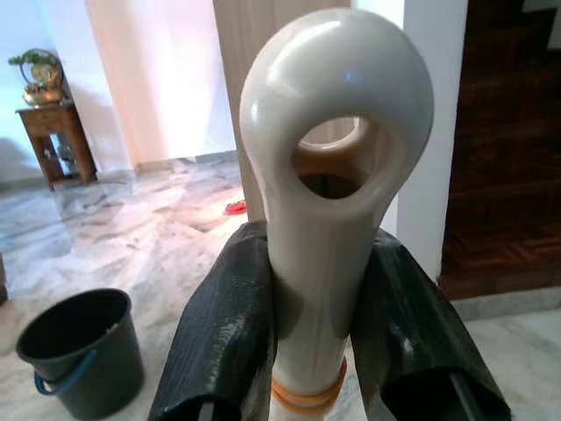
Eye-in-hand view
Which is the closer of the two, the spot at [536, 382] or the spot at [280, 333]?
The spot at [280, 333]
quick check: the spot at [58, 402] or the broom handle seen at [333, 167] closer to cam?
The broom handle seen at [333, 167]
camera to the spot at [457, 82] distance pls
About 34.3 inches
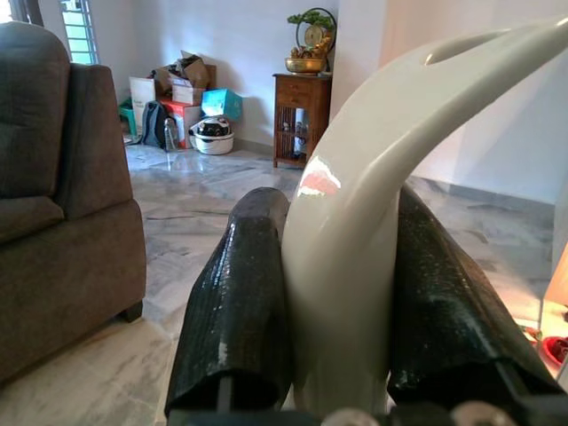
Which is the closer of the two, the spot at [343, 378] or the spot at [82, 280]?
The spot at [343, 378]
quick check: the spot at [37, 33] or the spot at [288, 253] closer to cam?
The spot at [288, 253]
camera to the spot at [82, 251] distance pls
About 35.7 inches
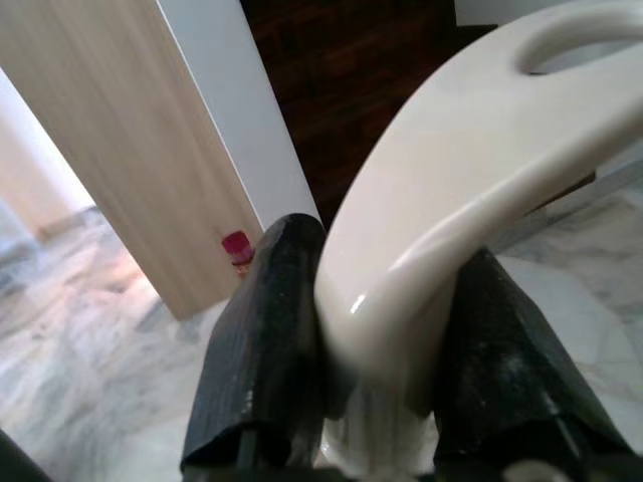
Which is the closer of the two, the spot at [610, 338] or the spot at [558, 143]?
The spot at [558, 143]
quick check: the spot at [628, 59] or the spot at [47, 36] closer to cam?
The spot at [628, 59]
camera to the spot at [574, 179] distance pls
About 3.1 inches
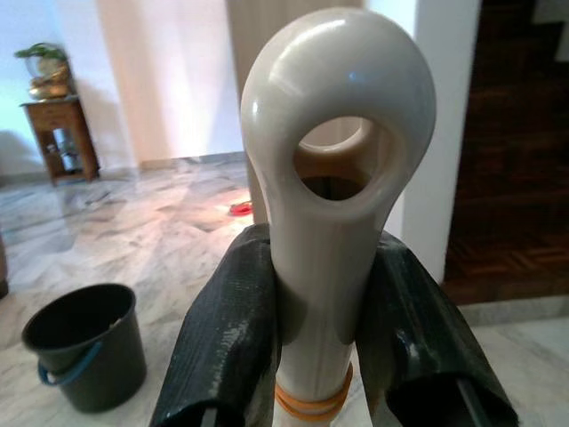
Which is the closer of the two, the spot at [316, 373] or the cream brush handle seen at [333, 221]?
The cream brush handle seen at [333, 221]
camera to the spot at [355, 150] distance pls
About 2.6 inches
